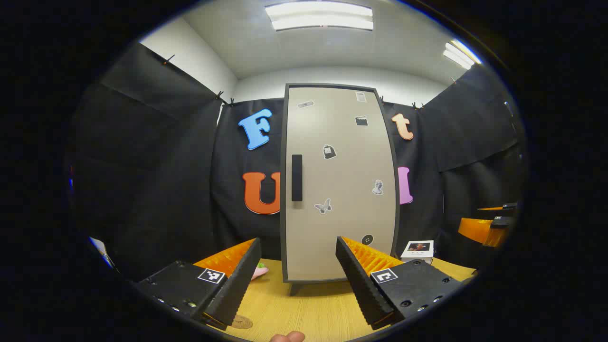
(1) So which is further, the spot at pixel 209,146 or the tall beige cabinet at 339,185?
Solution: spot at pixel 209,146
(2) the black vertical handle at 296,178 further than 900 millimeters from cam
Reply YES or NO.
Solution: NO
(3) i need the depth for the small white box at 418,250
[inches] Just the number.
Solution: 18.3
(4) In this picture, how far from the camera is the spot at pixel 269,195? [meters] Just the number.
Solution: 0.877
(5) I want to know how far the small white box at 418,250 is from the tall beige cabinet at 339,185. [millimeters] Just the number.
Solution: 569
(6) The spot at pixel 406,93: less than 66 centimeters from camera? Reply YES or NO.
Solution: NO
